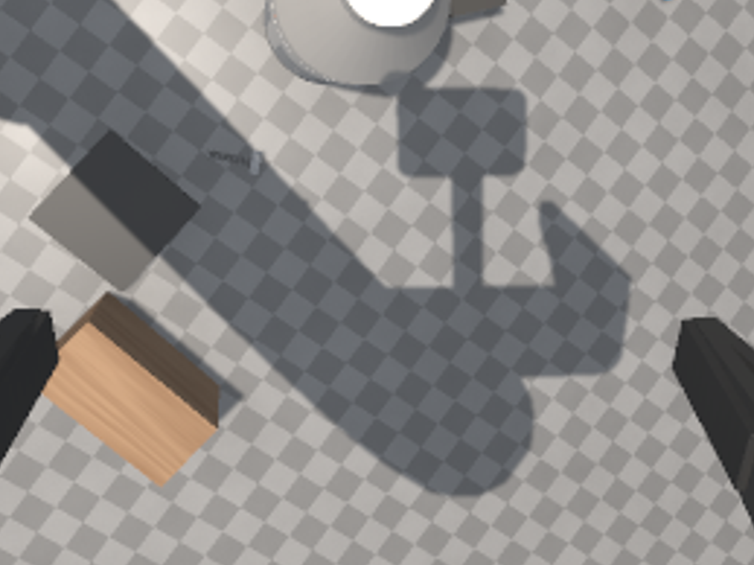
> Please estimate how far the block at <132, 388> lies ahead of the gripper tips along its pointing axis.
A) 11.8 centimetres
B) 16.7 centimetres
B
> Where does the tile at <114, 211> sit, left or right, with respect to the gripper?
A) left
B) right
A
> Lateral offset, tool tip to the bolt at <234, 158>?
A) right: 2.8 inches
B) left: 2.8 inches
B
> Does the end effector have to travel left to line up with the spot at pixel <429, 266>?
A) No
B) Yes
A
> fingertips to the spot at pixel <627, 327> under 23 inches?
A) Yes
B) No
A
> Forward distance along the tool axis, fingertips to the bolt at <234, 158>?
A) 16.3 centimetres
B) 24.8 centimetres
B
